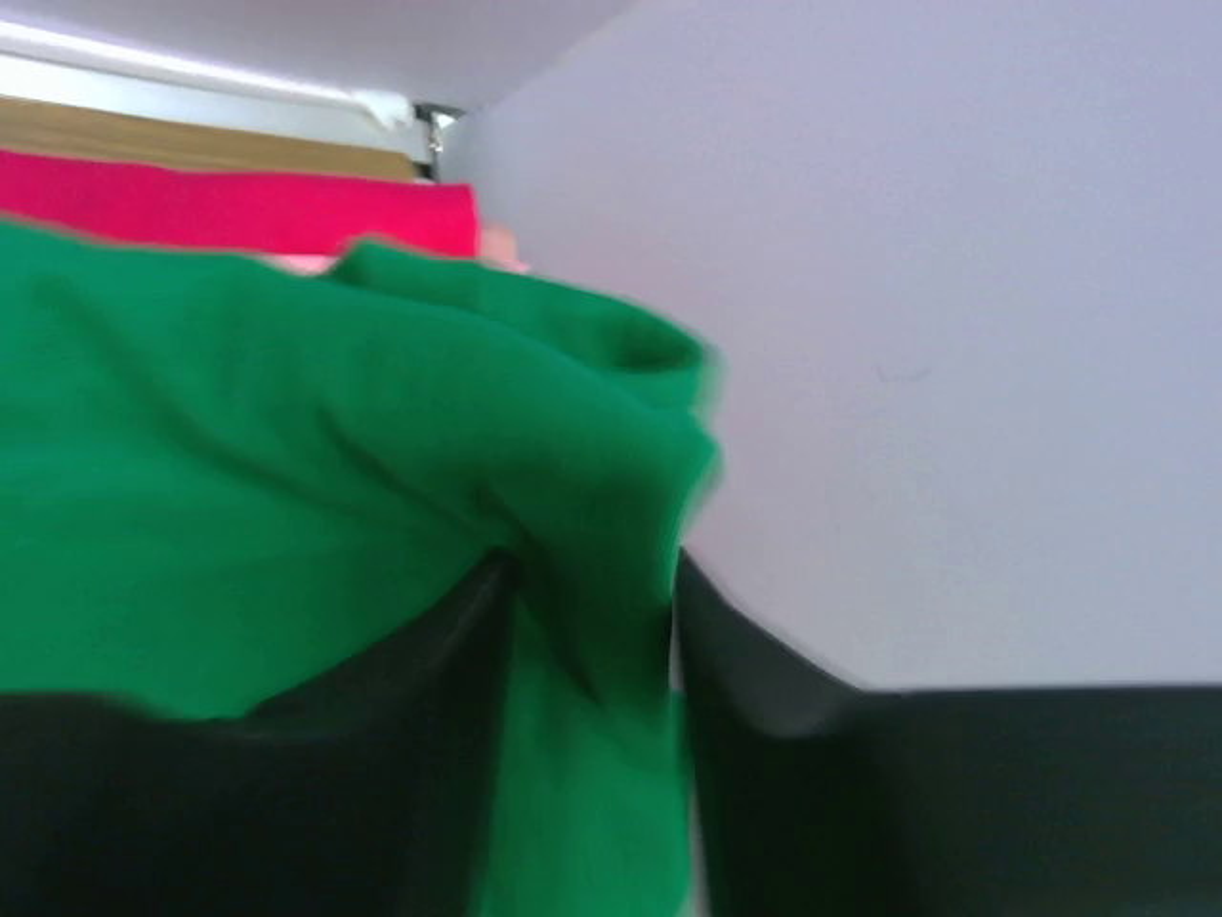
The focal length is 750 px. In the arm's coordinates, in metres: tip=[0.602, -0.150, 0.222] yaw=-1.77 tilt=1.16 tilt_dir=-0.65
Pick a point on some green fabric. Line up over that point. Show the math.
Green fabric: pixel (260, 459)
Spot straight below the gripper: (585, 561)
Error right in the picture ≈ -0.043 m
Error up in the picture ≈ 0.022 m
Picture right, in the arm's axes = (cos(yaw), sin(yaw)) = (cos(-1.77), sin(-1.77)) = (-0.198, -0.980)
Picture up, in the arm's axes = (-sin(yaw), cos(yaw)) = (0.980, -0.198)
Move = error right × picture right + error up × picture up = -0.043 × (-0.198, -0.980) + 0.022 × (0.980, -0.198) = (0.030, 0.038) m
New position = tip + move = (0.602, -0.150) + (0.030, 0.038) = (0.632, -0.112) m
Length of the move = √(0.030² + 0.038²) = 0.048 m
Already lined up (within 0.02 m)? 0.048 ≥ 0.02, so no
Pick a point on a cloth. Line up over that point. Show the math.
Cloth: pixel (125, 201)
Spot straight below the gripper: (585, 561)
Error right in the picture ≈ -0.054 m
Error up in the picture ≈ 0.106 m
Picture right, in the arm's axes = (cos(yaw), sin(yaw)) = (cos(-1.77), sin(-1.77)) = (-0.198, -0.980)
Picture up, in the arm's axes = (-sin(yaw), cos(yaw)) = (0.980, -0.198)
Move = error right × picture right + error up × picture up = -0.054 × (-0.198, -0.980) + 0.106 × (0.980, -0.198) = (0.115, 0.032) m
New position = tip + move = (0.602, -0.150) + (0.115, 0.032) = (0.717, -0.118) m
Length of the move = √(0.115² + 0.032²) = 0.119 m
Already lined up (within 0.02 m)? 0.119 ≥ 0.02, so no
